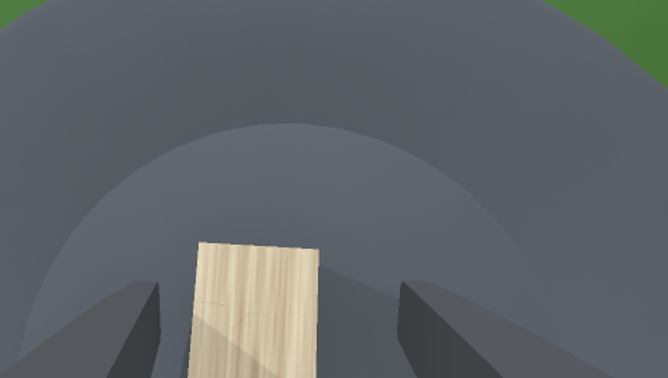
lens-to-block seen at (254, 321) distance	12.6 cm.
camera-to-spot at (567, 193) distance	16.5 cm.
distance the block seen at (254, 321) to the plate seen at (299, 148)	5.9 cm.
sensor-to-spot at (374, 127) distance	16.6 cm.
